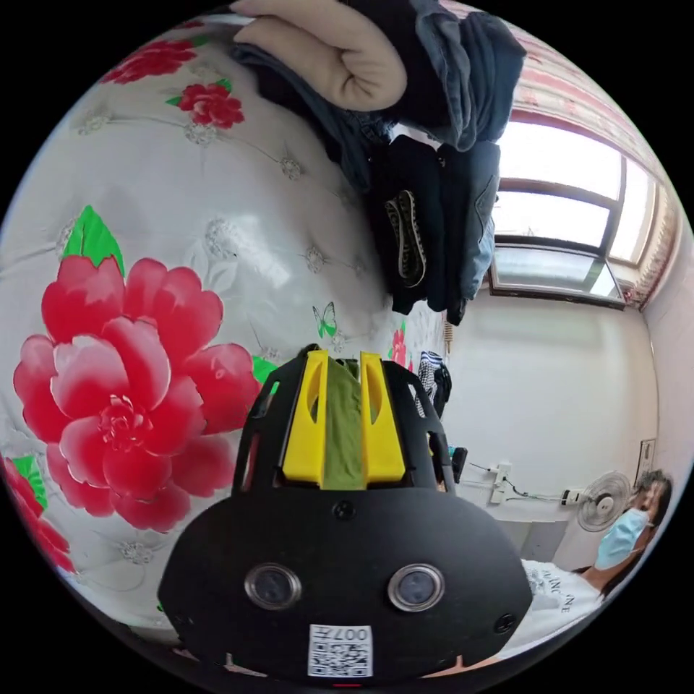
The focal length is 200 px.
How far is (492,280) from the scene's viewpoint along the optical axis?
129.7 centimetres

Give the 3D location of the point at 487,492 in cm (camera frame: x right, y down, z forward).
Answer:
(100.4, 100.8, 106.1)

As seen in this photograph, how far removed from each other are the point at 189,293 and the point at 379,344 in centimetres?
33.5

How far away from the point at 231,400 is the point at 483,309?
6.591 ft

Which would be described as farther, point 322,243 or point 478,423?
point 478,423

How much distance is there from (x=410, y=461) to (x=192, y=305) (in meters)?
0.158

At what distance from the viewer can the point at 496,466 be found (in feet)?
3.651

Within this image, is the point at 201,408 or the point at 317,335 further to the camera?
the point at 317,335

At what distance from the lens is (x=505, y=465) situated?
1.061 m

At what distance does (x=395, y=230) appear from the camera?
27.4 centimetres

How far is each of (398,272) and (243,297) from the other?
254 millimetres

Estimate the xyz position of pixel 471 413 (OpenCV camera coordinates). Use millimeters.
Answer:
(952, 468, 1378)

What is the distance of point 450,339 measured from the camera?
1615 mm

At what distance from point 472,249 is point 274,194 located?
0.293 meters

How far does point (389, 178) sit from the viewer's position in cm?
23.5

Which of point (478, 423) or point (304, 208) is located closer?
point (304, 208)

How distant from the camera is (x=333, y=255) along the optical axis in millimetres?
253

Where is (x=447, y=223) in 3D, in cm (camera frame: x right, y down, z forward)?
(15.0, -19.8, 25.2)

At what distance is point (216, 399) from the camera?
0.439 feet

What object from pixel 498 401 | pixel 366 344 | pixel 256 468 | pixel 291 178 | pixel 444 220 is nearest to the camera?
pixel 256 468

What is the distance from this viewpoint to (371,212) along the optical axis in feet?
1.020

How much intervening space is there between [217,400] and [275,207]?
18.5 centimetres

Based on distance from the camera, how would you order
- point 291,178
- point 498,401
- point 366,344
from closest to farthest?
point 291,178
point 366,344
point 498,401
